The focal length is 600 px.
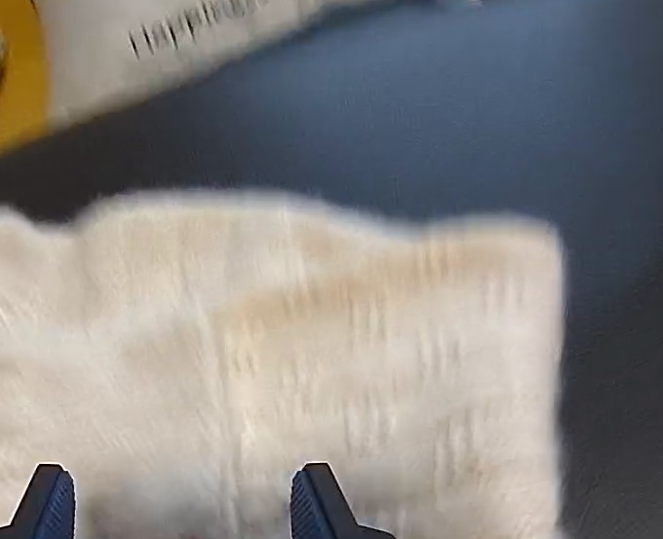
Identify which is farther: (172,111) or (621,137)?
(172,111)

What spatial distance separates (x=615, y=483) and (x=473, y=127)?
0.166 metres

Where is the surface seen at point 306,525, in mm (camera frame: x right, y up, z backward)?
(-3, -49, -107)

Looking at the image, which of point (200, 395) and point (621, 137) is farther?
point (621, 137)

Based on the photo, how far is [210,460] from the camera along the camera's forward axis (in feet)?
0.548

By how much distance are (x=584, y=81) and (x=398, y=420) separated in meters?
0.206

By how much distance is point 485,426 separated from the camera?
0.160m

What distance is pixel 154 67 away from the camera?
0.685 meters

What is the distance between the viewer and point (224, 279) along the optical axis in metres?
0.214

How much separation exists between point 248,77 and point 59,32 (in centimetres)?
54.7

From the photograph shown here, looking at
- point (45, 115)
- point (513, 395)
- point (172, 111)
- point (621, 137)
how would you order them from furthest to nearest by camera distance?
1. point (45, 115)
2. point (172, 111)
3. point (621, 137)
4. point (513, 395)

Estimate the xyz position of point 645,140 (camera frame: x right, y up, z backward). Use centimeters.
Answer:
(14.8, 6.0, -24.4)

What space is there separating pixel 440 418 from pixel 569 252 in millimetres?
93

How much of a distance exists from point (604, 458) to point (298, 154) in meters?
0.187

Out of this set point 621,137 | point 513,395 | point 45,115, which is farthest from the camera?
point 45,115

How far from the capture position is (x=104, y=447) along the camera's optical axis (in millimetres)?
173

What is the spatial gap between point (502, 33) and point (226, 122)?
0.539 ft

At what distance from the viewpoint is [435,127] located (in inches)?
10.73

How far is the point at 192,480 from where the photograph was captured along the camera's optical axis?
0.532 ft

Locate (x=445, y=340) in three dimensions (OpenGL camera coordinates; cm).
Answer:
(3.6, -2.1, -18.2)

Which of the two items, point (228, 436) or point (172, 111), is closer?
point (228, 436)

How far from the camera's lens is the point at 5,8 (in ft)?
2.752

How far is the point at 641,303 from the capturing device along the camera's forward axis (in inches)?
7.79
